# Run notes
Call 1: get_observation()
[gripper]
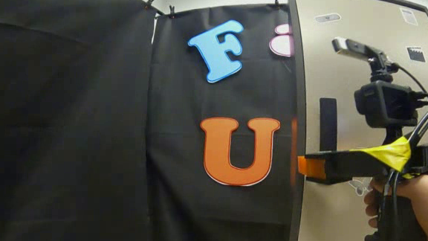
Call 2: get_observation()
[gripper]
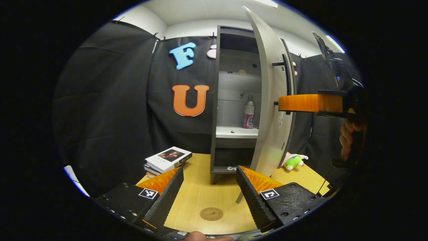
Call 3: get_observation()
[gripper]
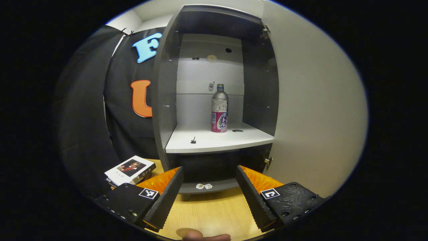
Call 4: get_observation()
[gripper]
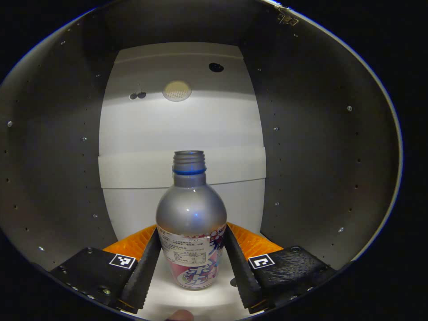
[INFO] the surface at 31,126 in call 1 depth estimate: 58.7 centimeters.
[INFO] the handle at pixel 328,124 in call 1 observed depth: 38.3 centimeters.
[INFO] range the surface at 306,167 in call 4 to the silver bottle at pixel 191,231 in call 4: 17.6 centimeters.
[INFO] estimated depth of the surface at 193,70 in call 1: 103.7 centimeters.
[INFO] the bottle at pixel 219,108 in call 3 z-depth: 37.0 centimeters.
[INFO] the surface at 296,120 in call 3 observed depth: 22.8 centimeters.
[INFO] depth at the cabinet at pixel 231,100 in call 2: 64.4 centimeters.
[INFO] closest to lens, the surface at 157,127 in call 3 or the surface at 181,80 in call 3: The surface at 157,127 in call 3.
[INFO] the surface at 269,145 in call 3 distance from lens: 34.1 centimeters.
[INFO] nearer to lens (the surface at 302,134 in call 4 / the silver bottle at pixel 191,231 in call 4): The silver bottle at pixel 191,231 in call 4.
